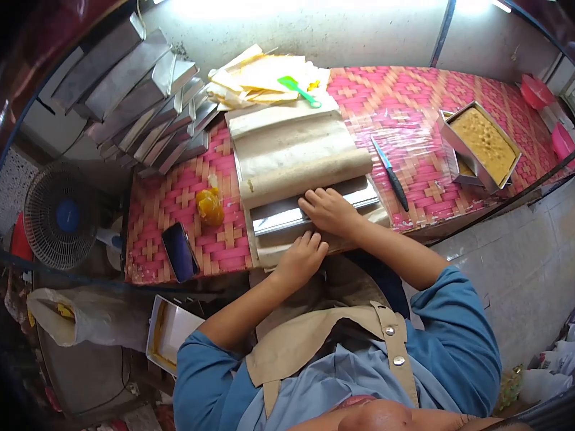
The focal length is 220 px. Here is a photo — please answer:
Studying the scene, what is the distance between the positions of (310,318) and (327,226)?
0.191 m

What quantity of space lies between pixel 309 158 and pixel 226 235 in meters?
0.275

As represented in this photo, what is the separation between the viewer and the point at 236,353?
1.187 feet

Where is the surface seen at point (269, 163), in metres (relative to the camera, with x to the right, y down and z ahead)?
(-0.046, -0.132, 0.547)

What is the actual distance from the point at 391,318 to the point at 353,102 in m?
0.590

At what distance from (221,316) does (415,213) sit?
0.468 metres

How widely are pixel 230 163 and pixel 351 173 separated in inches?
12.43

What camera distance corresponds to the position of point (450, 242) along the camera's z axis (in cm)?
102.4

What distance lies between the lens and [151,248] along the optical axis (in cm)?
53.0

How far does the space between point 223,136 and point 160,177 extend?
239 millimetres

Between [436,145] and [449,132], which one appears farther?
[436,145]

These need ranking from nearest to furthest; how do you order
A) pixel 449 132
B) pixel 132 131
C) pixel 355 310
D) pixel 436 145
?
pixel 355 310
pixel 132 131
pixel 449 132
pixel 436 145

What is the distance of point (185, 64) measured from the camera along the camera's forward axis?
16.33 inches

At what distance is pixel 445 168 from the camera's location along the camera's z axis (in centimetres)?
48.2

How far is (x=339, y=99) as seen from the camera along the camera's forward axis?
1.960 feet

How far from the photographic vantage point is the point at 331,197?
17.27 inches

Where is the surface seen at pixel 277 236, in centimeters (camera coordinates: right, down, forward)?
(-2.3, 4.6, 49.6)

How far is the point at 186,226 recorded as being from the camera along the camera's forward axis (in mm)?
531

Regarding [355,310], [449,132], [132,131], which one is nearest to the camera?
[355,310]

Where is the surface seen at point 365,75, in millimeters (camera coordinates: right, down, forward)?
(265, -496, 625)

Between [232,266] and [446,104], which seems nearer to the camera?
[232,266]

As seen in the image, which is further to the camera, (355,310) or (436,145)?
(436,145)

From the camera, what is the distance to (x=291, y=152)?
54.7 cm
